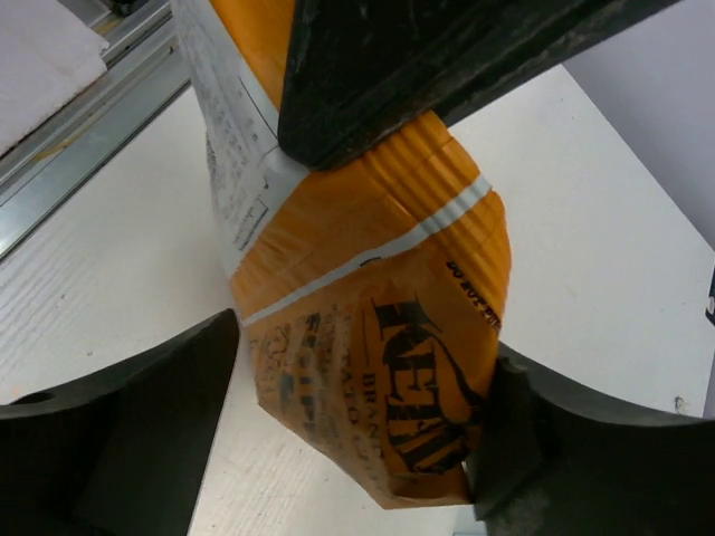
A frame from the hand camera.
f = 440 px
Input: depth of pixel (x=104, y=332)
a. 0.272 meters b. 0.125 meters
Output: a.
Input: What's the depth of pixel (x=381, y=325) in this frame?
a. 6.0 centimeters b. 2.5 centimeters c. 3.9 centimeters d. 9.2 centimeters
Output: d.
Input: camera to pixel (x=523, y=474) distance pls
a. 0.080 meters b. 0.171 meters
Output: a.
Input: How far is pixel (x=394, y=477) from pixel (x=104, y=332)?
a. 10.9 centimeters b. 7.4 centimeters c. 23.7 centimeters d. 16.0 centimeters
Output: c.
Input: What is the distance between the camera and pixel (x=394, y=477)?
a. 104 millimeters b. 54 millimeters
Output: a.
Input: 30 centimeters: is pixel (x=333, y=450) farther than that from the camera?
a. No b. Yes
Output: a.
